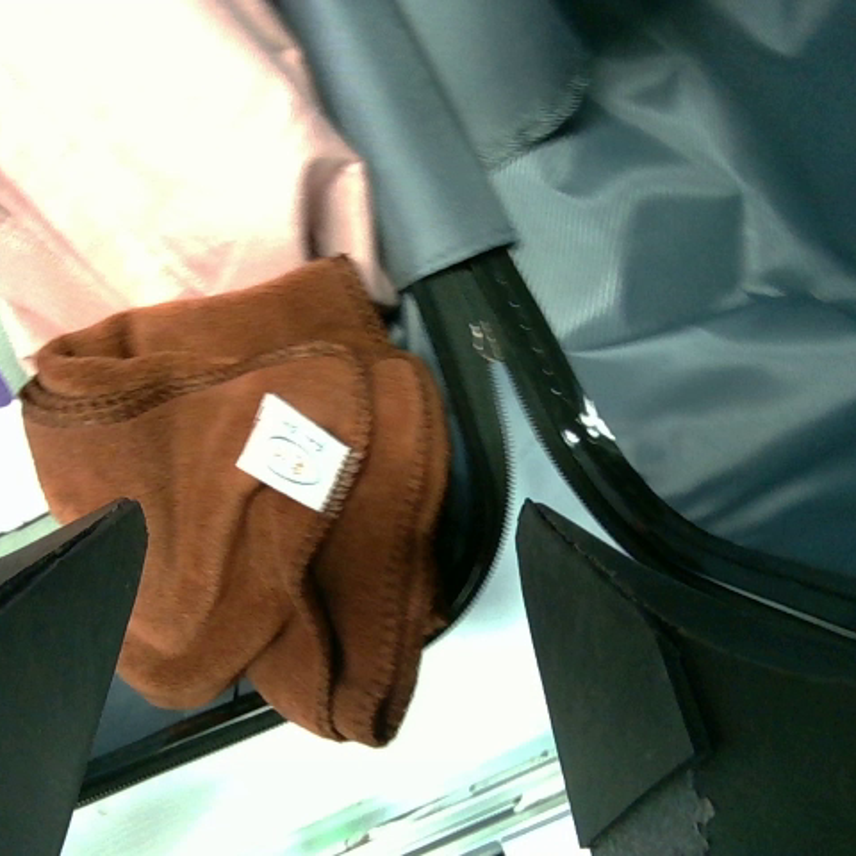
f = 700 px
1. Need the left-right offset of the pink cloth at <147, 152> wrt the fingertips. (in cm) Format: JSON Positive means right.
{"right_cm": -7}
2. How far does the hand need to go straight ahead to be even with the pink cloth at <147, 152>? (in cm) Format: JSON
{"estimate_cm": 14}
